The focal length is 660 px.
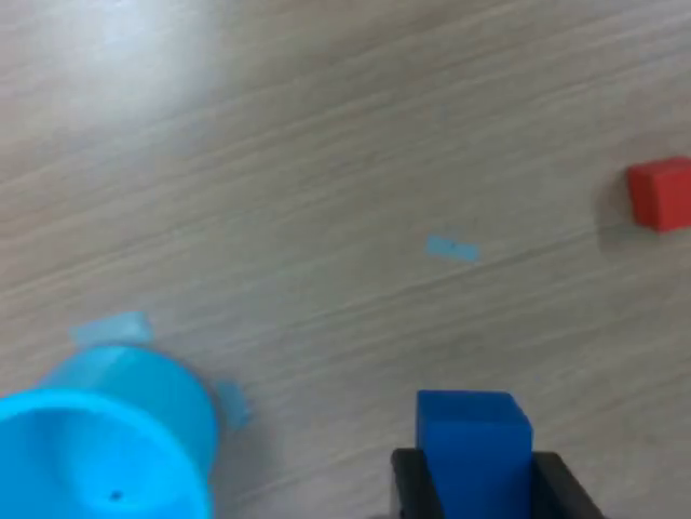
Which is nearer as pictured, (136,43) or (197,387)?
(136,43)

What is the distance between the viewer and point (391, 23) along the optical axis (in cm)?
27.4

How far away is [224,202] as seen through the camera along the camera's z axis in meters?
0.289

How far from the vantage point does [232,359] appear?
306mm

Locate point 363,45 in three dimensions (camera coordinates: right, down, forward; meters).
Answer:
(0.008, -0.090, 0.275)

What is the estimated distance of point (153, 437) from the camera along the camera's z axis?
231 mm

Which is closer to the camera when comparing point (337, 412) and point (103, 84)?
point (103, 84)

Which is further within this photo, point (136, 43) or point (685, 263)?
point (685, 263)

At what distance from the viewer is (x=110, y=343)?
30.3 centimetres

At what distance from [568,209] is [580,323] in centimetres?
5.4

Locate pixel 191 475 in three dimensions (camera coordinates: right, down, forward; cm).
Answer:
(-5.4, 7.6, 23.6)

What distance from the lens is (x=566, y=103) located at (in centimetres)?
28.3

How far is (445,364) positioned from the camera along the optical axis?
31.0cm

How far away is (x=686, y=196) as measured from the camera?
0.267 meters

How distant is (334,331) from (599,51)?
16.6cm

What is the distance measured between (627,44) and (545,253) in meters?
0.093

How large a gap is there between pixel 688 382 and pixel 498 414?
205 millimetres

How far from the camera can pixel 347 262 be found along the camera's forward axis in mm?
297

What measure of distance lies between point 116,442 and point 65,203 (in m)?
0.111

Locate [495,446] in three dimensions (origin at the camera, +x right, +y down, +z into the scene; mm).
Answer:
(34, 41, 149)

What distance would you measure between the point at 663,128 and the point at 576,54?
50 mm
